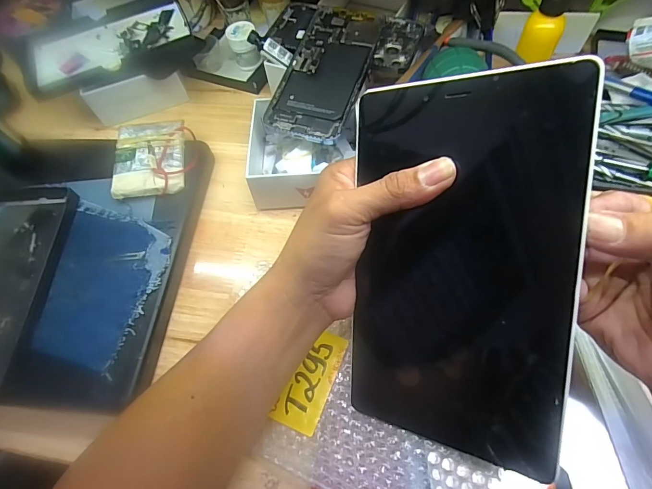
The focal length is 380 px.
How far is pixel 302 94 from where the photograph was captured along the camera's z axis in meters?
0.358

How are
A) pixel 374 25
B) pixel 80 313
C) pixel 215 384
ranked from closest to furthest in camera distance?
1. pixel 215 384
2. pixel 80 313
3. pixel 374 25

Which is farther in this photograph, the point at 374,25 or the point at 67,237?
the point at 374,25

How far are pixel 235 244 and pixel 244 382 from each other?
15.5cm

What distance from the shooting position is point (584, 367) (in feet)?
0.846

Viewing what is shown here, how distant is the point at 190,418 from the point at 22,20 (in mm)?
500

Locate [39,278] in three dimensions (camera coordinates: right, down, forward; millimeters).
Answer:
(-238, 28, 314)

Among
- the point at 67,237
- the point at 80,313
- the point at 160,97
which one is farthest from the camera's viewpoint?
the point at 160,97

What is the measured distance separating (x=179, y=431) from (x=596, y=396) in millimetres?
264

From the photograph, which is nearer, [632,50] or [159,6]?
[632,50]

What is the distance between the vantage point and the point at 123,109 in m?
0.417

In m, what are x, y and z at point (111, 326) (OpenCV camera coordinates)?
(-0.166, 0.063, 0.292)

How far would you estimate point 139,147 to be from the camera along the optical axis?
36.6 cm

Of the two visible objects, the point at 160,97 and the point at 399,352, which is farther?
the point at 160,97

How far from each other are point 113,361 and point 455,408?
9.56 inches

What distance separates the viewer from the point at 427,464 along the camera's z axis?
0.239 metres

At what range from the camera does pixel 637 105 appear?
35.2cm

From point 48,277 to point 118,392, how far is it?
0.120m

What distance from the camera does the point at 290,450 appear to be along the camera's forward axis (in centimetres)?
26.0

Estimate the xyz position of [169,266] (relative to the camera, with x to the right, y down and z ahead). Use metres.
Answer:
(-0.133, 0.019, 0.320)

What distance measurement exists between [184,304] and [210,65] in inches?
12.11

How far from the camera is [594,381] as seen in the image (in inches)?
10.05

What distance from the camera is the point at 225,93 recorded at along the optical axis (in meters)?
0.445
